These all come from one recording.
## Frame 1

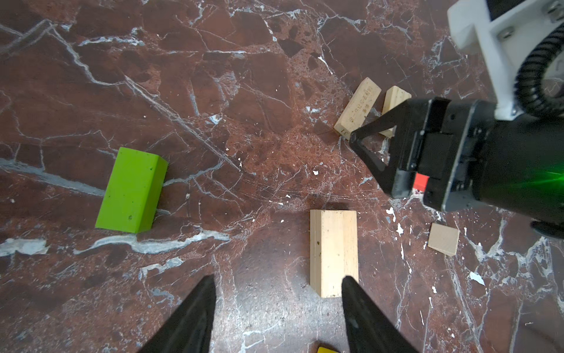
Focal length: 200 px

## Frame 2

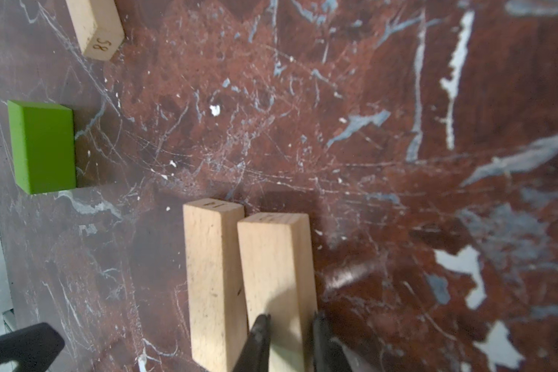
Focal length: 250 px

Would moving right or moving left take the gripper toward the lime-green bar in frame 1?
left
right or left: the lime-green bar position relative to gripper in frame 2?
left
